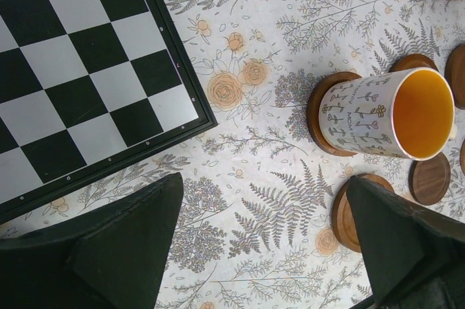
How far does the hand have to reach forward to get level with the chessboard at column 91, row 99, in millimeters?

114 mm.

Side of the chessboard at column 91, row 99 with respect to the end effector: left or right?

Left.

